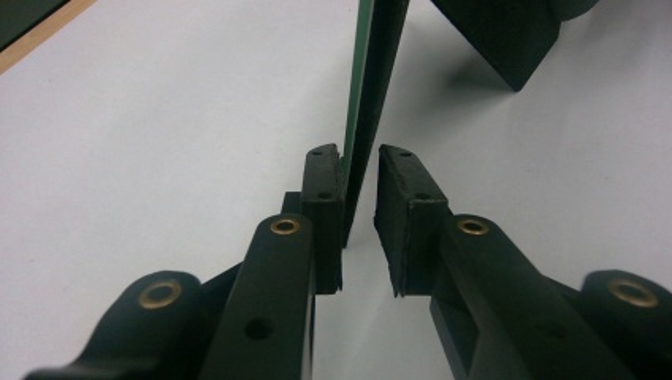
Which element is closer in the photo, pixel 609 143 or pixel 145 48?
pixel 609 143

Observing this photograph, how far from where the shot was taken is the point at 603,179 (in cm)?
14.3

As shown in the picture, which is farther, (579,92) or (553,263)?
(579,92)

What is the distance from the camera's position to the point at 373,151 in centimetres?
17.1

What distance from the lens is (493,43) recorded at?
152mm

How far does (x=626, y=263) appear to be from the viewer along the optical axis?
4.93 inches

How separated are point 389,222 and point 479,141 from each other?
0.092 m

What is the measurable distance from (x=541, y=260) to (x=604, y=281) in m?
0.076

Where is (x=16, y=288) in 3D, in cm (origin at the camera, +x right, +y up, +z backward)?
(-15.7, -4.9, -16.8)

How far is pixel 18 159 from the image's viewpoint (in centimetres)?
22.1

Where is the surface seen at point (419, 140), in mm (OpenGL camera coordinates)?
(41, 25, -171)

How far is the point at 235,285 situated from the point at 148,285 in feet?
0.056

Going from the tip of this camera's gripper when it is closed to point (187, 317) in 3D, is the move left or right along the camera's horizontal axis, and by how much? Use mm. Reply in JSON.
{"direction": "left", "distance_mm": 29}

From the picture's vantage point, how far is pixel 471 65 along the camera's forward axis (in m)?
0.190

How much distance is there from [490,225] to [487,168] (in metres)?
0.088

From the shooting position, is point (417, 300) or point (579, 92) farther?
point (579, 92)

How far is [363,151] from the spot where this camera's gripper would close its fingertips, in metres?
0.011

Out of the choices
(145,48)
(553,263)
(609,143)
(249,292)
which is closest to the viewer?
(249,292)

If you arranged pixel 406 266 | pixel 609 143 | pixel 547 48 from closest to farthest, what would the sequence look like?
pixel 406 266, pixel 609 143, pixel 547 48

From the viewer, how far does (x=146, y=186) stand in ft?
0.617

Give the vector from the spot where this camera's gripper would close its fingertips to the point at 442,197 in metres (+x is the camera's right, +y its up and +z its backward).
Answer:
(0.020, -0.006, 0.027)

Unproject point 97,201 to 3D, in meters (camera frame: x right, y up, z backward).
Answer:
(-0.132, -0.006, -0.189)

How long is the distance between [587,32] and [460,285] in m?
0.196

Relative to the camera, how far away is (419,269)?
3.34 inches

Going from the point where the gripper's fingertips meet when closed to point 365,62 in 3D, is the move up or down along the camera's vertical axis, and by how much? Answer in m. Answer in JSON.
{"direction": "up", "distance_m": 0.027}

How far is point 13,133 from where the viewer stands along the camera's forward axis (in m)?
0.236

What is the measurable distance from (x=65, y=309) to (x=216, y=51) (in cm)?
17.9
